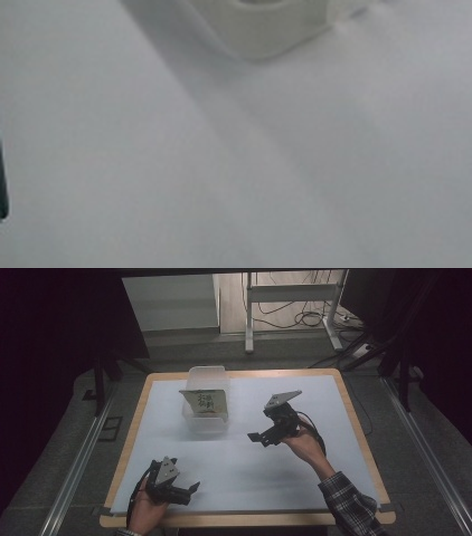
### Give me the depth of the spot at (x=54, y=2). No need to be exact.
Approx. 281 millimetres.

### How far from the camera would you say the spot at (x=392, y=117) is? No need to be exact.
Approx. 241 millimetres.

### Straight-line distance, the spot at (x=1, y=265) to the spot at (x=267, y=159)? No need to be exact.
Approx. 127 millimetres.

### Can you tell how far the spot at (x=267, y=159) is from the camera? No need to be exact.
Approx. 231 millimetres.

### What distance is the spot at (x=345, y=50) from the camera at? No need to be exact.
Approx. 261 millimetres.

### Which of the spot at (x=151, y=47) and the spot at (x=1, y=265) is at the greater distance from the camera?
The spot at (x=151, y=47).

